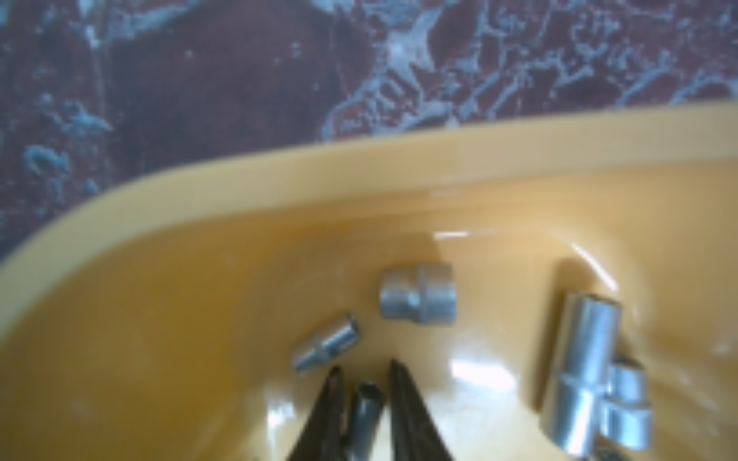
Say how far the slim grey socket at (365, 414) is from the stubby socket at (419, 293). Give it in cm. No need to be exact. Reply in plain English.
The vector from the slim grey socket at (365, 414) to the stubby socket at (419, 293) has a length of 4 centimeters.
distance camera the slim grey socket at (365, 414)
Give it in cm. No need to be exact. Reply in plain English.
Seen from the camera, the slim grey socket at (365, 414) lies at a depth of 9 centimeters.
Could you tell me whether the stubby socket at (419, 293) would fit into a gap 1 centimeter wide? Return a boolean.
false
